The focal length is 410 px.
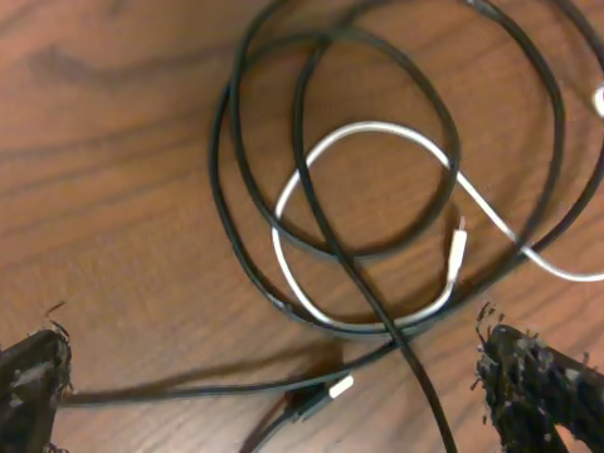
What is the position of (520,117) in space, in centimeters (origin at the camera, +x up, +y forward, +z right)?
(5.7, 22.0, 11.3)

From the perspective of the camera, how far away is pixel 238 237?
0.199 m

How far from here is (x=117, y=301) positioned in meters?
0.191

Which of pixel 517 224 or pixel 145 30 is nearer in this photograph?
pixel 145 30

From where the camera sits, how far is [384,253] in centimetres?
20.6

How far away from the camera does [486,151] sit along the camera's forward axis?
0.712 feet

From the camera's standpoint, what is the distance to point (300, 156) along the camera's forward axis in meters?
0.201

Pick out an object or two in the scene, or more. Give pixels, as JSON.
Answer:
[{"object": "white cord", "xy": [365, 128]}]

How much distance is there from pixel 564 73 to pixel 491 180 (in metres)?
0.070

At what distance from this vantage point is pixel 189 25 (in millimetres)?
198

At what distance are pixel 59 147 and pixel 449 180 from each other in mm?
194

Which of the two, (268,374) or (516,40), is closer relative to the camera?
(268,374)

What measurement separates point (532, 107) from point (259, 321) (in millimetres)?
179

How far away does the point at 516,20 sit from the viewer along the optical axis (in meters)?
0.222

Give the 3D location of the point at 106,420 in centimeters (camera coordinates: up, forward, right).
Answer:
(-9.3, 18.8, -9.4)

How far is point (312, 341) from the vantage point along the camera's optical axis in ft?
0.664

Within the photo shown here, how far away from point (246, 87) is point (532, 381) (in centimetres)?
17.2

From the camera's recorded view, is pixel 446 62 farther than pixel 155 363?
Yes
